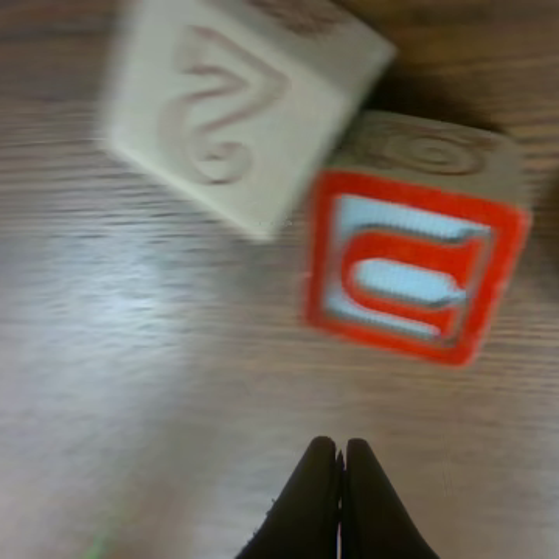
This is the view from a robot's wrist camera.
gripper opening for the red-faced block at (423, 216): 3.0cm
